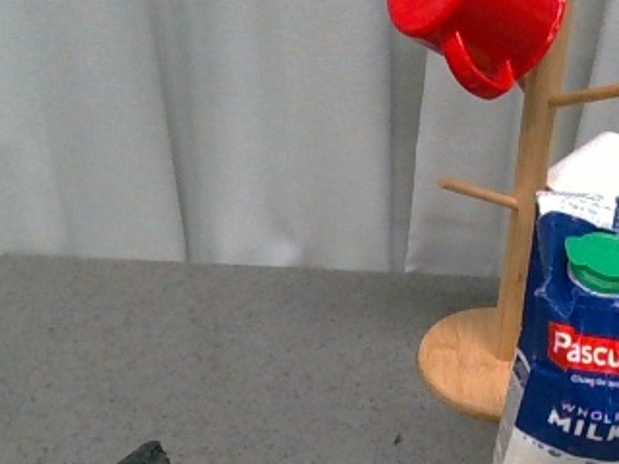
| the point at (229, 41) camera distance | 0.635 m. |
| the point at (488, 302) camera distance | 0.649 m. |
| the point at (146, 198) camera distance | 0.698 m. |
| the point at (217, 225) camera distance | 0.711 m. |
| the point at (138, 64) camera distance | 0.647 m. |
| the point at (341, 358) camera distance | 0.582 m. |
